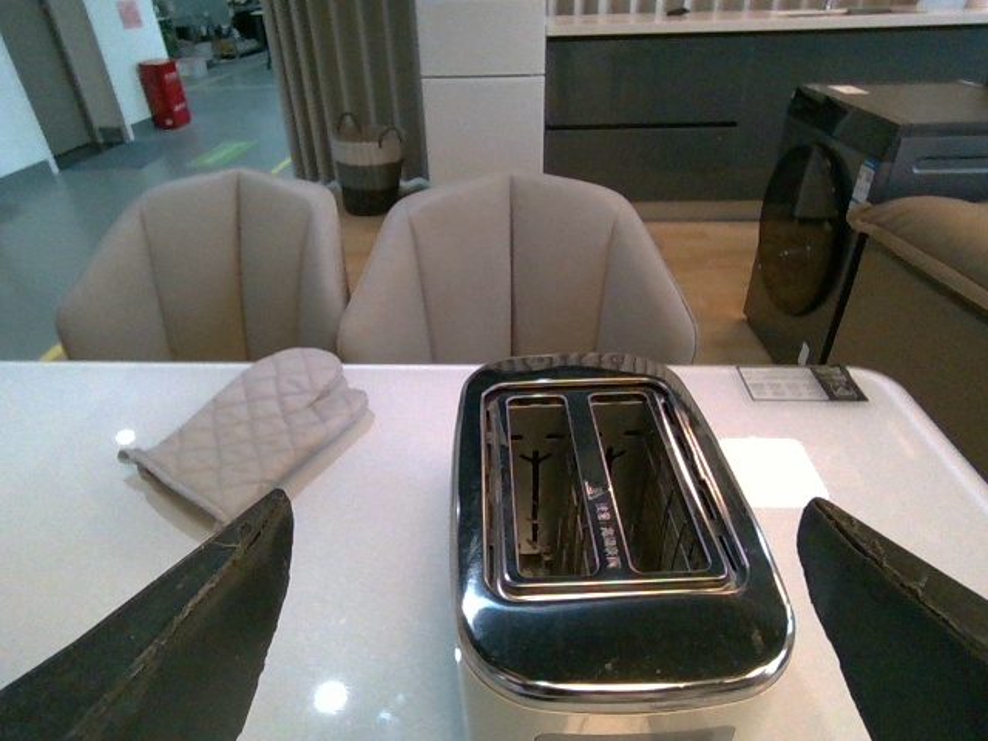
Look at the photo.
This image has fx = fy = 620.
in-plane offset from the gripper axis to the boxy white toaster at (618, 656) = 43 mm right / 154 mm down
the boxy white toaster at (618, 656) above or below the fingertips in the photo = below
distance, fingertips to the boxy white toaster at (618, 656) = 180 mm
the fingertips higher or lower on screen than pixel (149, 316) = lower
